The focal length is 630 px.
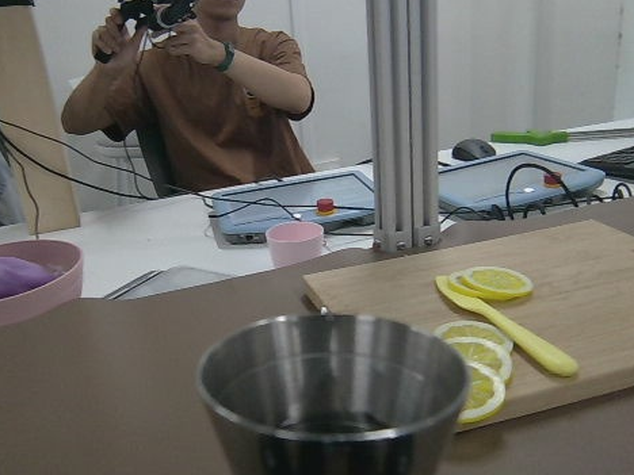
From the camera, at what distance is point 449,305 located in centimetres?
52.2

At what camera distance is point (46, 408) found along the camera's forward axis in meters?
0.449

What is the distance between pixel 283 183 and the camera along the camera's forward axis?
118.3 centimetres

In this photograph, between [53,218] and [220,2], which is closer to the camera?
[53,218]

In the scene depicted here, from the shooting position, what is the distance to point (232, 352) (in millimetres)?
186

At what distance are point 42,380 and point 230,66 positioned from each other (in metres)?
0.970

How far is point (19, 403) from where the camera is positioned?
17.94 inches

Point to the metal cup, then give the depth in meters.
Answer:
(333, 455), 0.131 meters

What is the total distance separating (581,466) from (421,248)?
12.34 inches

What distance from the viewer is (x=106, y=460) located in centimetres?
39.3

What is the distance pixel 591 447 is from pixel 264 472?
30.9 cm

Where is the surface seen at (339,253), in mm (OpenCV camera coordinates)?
(23, 17, 661)

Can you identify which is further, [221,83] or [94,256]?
[221,83]

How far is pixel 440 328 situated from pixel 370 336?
294 millimetres

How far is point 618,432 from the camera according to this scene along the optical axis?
0.396 meters

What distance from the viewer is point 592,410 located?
41.7 centimetres

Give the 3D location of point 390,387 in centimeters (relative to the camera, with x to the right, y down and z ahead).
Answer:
(2.2, 4.4, 18.6)

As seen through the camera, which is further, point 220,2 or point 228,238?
point 220,2
